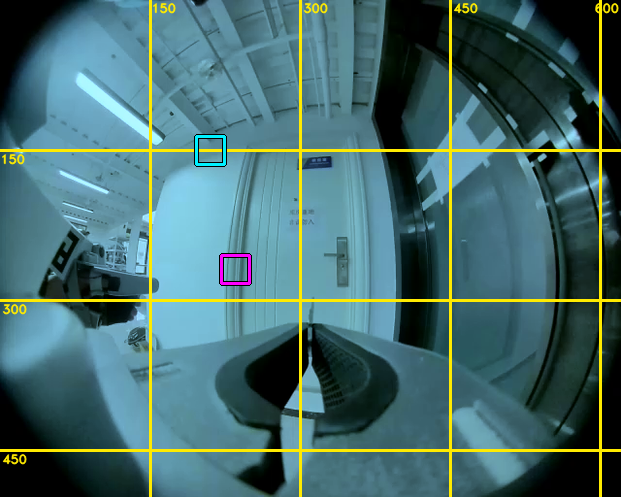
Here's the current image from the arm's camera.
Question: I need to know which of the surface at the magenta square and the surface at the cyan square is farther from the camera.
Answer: The surface at the cyan square

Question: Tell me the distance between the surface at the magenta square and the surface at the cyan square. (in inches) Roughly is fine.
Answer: 60 inches

